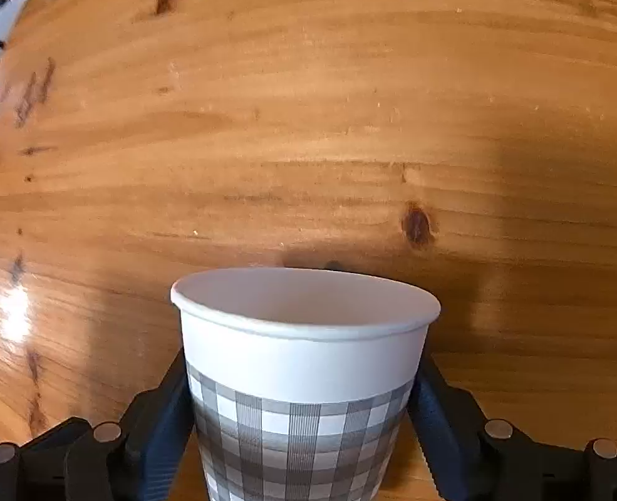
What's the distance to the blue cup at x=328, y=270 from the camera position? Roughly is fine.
not found

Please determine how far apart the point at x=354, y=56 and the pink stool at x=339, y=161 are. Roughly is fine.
not in view

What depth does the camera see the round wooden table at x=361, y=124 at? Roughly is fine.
about 6 in

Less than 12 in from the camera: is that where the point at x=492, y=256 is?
yes

